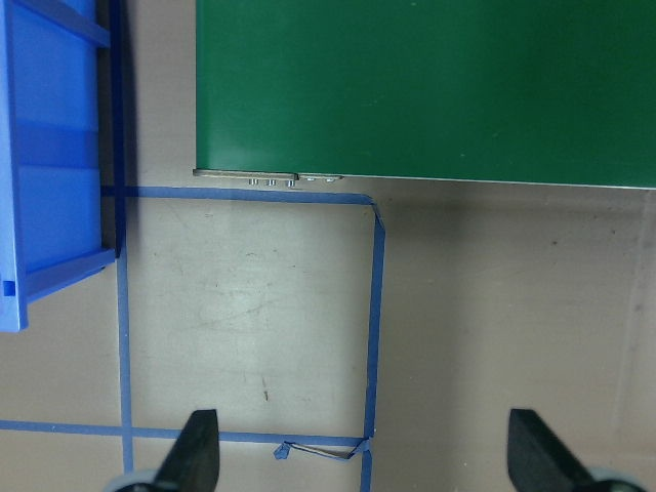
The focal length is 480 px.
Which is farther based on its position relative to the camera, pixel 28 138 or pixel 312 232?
pixel 312 232

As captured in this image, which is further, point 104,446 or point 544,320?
point 104,446

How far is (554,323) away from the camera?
449 millimetres

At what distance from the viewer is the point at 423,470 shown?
0.475 m

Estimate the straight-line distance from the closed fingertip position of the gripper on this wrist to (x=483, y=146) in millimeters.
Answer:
256

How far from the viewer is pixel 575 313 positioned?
447 millimetres

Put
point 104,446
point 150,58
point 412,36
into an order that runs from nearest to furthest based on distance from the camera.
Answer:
point 412,36, point 150,58, point 104,446

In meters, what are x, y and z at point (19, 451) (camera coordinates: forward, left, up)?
(0.480, 0.316, -0.207)

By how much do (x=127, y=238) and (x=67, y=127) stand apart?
4.40 inches

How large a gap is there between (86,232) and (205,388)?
0.604 feet

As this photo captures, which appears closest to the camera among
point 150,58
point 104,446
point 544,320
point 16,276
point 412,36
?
point 16,276

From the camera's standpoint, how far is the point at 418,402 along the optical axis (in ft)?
1.521

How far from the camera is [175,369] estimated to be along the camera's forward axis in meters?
0.463

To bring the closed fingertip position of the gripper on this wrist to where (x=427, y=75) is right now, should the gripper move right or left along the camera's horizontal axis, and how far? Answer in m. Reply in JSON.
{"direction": "right", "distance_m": 0.059}

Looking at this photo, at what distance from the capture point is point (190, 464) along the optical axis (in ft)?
0.382

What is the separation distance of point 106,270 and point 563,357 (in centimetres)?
44.2

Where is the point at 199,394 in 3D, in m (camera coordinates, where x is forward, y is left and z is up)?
(0.466, 0.129, -0.143)

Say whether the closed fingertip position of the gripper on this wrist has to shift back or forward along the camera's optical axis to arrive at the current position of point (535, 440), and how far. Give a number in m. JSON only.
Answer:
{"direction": "back", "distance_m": 0.034}

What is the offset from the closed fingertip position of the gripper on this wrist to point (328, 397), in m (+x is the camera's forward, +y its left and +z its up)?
(0.304, 0.015, -0.088)

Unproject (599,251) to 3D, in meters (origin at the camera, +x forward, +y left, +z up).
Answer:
(0.437, -0.247, -0.003)

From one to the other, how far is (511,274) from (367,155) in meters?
0.190

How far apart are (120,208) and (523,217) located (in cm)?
36.9

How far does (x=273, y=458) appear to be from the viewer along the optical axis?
1.561 ft

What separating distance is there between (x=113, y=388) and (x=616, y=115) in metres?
0.500

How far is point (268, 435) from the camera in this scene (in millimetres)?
472

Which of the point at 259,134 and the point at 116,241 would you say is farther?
the point at 116,241

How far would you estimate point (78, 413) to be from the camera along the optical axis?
1.549 feet
